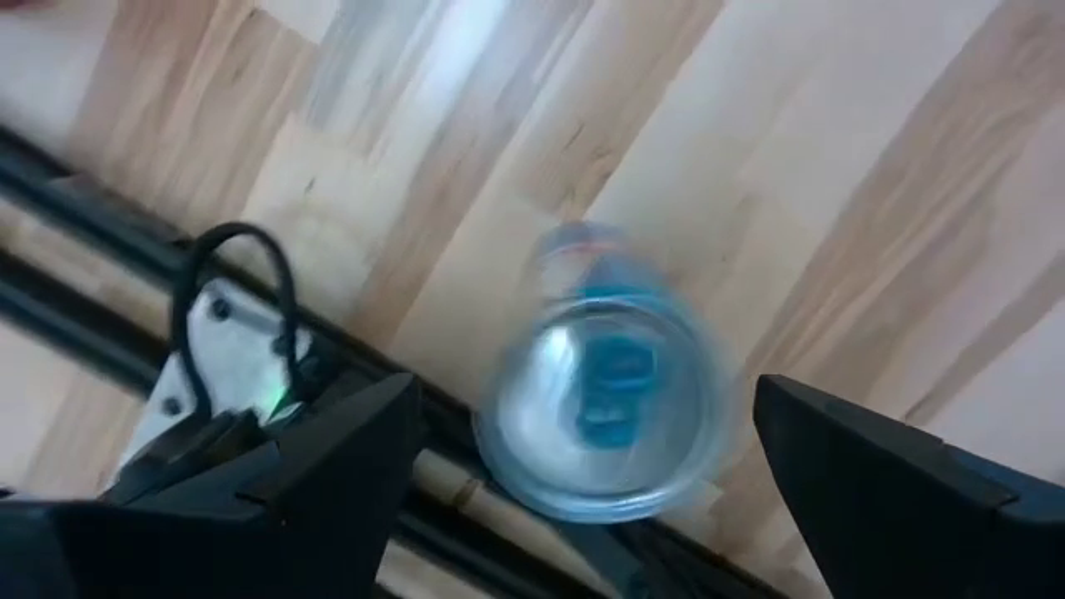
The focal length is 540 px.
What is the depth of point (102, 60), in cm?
22.7
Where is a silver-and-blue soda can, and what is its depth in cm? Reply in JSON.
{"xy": [601, 418], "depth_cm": 11.4}
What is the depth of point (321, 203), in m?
0.241
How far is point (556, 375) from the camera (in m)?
0.113
